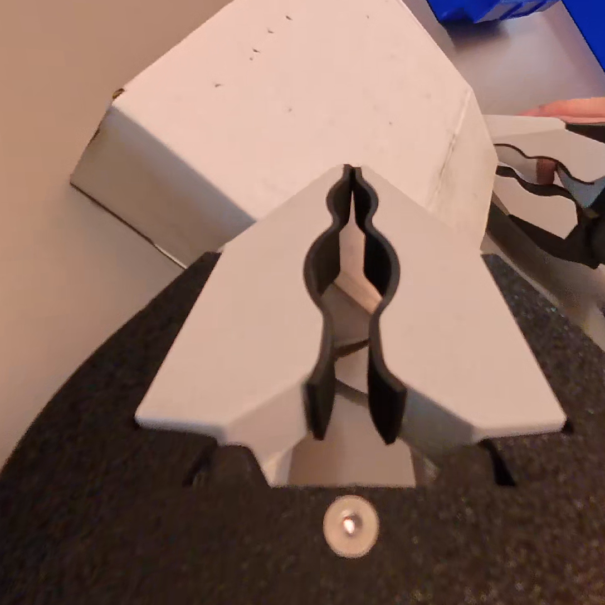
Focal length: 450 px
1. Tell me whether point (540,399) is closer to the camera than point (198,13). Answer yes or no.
Yes.
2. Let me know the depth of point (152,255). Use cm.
16.3 cm.
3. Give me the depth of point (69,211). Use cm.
15.0 cm.
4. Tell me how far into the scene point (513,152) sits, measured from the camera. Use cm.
31.0 cm.
